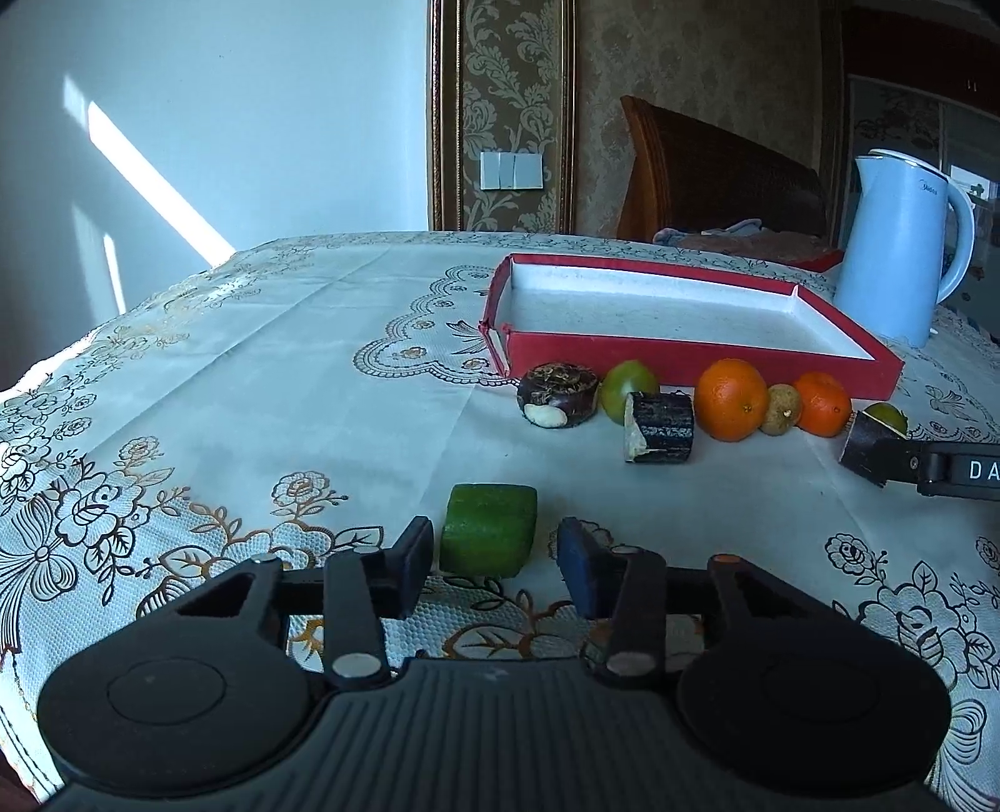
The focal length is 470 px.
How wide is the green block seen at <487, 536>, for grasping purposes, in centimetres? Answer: 2.9 centimetres
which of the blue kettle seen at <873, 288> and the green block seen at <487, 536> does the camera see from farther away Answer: the blue kettle
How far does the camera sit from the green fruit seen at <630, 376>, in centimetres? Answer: 23.4 centimetres
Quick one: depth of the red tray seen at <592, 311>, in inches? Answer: 15.3 inches
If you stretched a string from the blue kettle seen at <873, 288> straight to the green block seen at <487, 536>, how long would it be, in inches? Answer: 22.1 inches
